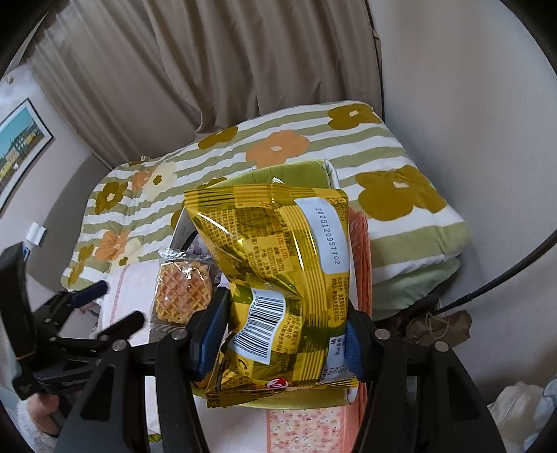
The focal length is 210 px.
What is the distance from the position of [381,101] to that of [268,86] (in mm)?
704

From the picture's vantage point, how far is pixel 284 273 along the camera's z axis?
0.255ft

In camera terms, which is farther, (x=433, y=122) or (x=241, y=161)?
(x=241, y=161)

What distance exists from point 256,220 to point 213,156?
109.3 centimetres

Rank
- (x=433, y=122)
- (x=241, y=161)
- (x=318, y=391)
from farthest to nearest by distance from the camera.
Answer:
(x=241, y=161) → (x=433, y=122) → (x=318, y=391)

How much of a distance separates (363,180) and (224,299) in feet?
2.07

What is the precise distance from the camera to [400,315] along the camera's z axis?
2.042ft

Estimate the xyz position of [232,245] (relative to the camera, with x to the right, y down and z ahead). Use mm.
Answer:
(-18, 3, 78)

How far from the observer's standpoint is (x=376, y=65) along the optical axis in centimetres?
81.2

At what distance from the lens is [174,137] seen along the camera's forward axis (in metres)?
1.33

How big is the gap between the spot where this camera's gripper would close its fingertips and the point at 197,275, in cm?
15.9

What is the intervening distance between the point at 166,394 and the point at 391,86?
130.8cm

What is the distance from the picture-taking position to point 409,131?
0.82 meters

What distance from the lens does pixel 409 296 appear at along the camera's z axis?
52.4 cm

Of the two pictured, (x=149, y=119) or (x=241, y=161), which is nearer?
(x=241, y=161)

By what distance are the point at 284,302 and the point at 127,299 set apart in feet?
1.80

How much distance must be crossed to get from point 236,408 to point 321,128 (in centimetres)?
102.7

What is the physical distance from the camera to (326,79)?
39.80 inches

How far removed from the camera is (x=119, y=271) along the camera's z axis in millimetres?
506

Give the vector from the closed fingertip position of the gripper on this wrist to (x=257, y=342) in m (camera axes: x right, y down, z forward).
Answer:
(-0.010, 0.007, -0.049)

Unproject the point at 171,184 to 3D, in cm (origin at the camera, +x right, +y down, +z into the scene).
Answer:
(-58.6, -28.1, 101.9)

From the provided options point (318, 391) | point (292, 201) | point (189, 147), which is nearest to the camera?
point (292, 201)

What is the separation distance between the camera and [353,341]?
75 millimetres

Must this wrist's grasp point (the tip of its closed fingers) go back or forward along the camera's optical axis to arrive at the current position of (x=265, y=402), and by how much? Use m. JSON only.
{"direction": "forward", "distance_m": 0.026}

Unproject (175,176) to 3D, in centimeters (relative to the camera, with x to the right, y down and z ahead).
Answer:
(-57.2, -33.1, 104.3)

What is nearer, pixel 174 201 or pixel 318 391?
pixel 318 391

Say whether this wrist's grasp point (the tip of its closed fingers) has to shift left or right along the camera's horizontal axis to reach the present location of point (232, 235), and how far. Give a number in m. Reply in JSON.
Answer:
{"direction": "left", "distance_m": 0.019}
